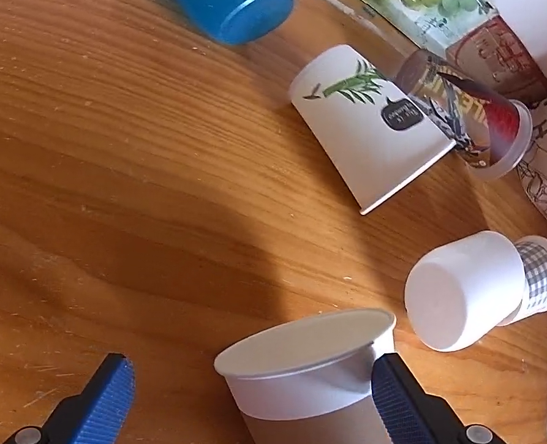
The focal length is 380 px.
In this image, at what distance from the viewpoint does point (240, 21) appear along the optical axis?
0.652 ft

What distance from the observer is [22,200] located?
13.5 centimetres

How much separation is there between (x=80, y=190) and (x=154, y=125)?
0.170 feet

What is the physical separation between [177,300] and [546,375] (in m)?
0.432

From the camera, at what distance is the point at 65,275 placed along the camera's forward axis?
0.445 ft

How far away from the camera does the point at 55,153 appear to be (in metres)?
0.149

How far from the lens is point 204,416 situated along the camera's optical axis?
145 millimetres

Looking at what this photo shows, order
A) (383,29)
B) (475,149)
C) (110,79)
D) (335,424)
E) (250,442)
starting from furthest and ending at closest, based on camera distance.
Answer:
(383,29), (475,149), (110,79), (250,442), (335,424)

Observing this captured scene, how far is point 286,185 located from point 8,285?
14.9 cm

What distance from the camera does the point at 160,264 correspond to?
0.159m

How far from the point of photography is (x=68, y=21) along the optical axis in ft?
0.571

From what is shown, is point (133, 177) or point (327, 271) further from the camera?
point (327, 271)

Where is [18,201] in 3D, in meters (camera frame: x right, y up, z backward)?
(-0.108, 0.012, -0.134)

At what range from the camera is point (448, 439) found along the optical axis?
0.222ft

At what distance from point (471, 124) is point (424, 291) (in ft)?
0.523

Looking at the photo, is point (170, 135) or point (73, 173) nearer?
point (73, 173)

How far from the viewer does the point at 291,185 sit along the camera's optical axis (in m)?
0.212

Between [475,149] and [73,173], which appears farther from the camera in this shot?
[475,149]

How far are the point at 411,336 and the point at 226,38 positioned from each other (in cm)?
21.9

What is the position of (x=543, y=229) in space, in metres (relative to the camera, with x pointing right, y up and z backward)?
(0.386, 0.000, -0.439)

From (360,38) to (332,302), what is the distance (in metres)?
0.255

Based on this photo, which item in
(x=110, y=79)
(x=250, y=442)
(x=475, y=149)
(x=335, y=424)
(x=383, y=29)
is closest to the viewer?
(x=335, y=424)

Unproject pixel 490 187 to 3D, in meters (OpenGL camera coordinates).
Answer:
(0.240, 0.044, -0.366)
